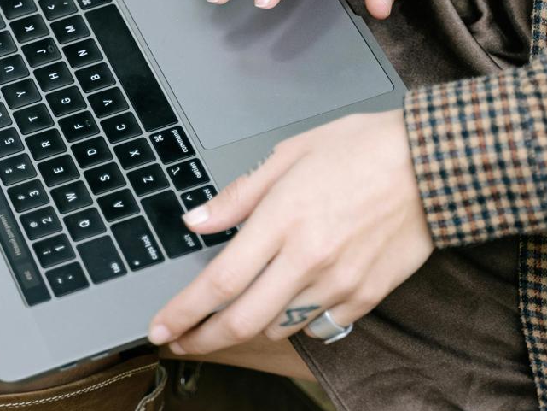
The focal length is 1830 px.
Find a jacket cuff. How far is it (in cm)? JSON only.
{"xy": [481, 158], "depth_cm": 90.2}
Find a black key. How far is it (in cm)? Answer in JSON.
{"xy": [131, 67], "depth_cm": 100.8}
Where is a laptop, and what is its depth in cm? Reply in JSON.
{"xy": [29, 59], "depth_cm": 101.4}
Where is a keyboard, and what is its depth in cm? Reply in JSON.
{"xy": [44, 94], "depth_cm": 99.9}
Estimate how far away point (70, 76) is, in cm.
100.5
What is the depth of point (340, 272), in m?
0.894
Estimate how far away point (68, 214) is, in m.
0.952
